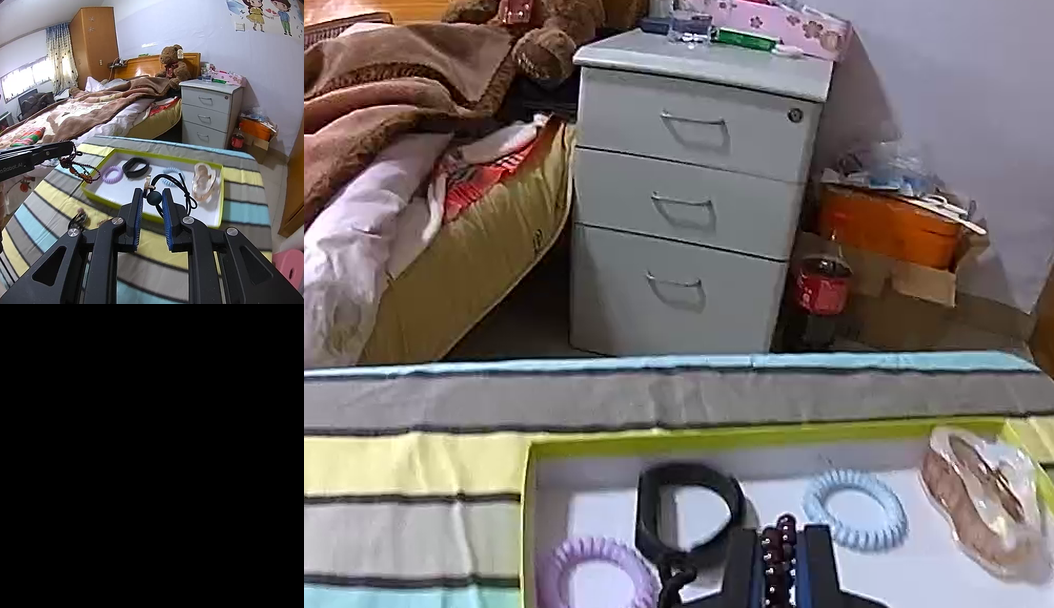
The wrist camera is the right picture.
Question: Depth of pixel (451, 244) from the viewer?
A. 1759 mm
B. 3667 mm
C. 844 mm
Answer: C

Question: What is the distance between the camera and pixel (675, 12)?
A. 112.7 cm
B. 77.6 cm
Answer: A

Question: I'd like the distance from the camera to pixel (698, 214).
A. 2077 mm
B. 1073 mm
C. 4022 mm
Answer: B

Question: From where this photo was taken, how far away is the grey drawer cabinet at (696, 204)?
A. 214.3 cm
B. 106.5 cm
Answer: B

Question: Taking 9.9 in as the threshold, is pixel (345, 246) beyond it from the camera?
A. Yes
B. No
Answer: A

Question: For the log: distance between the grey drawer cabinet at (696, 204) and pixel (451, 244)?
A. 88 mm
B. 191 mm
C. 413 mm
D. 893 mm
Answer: C

